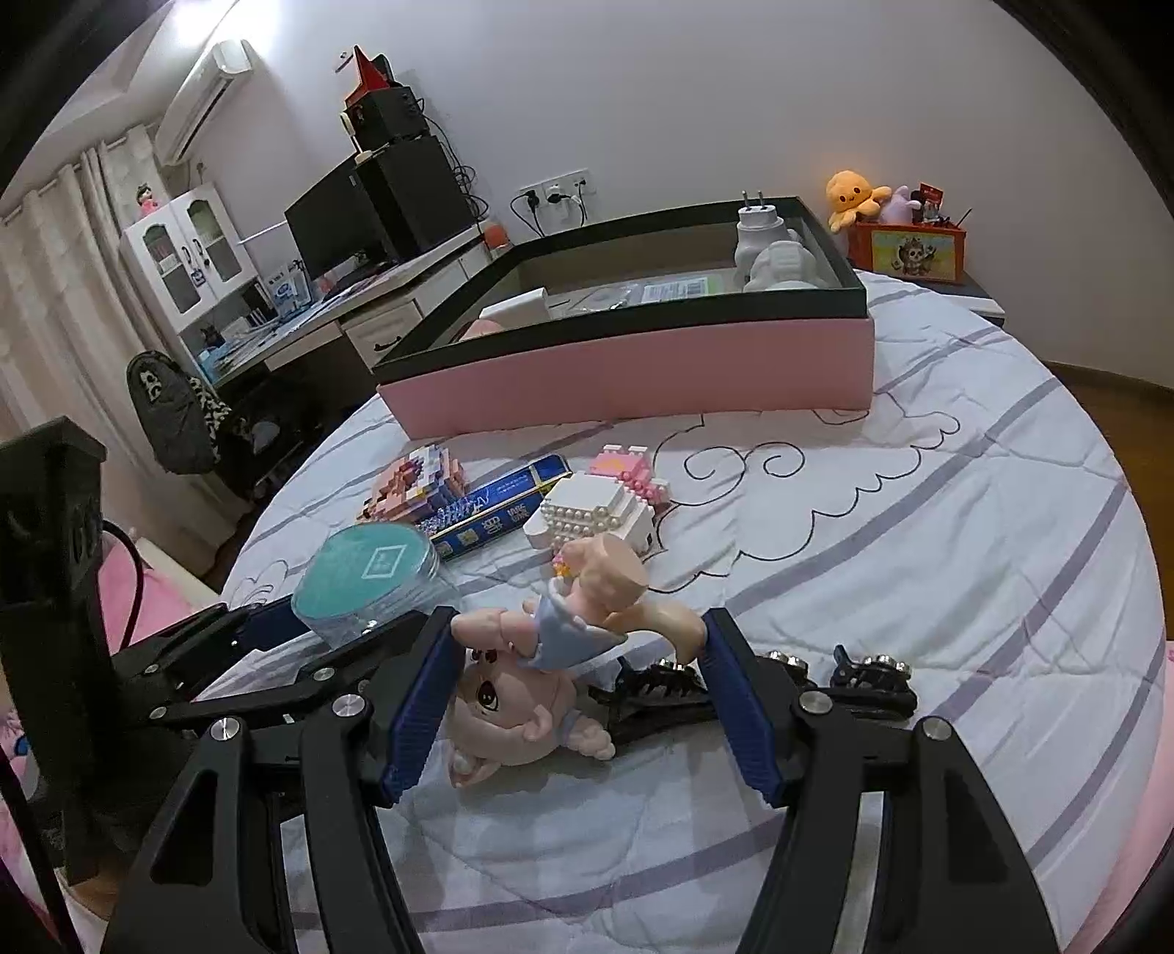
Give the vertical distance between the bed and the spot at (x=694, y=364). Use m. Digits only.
0.025
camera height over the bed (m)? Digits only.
0.121
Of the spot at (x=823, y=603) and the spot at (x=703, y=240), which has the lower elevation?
spot at (x=823, y=603)
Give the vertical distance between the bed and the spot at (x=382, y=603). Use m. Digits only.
0.029
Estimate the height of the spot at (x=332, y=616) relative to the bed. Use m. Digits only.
0.031
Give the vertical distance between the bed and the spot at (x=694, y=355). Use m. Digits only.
0.029
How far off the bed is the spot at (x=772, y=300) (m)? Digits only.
0.051
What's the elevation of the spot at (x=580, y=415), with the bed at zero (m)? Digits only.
0.000
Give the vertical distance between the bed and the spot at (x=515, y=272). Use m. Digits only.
0.034
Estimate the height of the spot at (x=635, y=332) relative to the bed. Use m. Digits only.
0.043
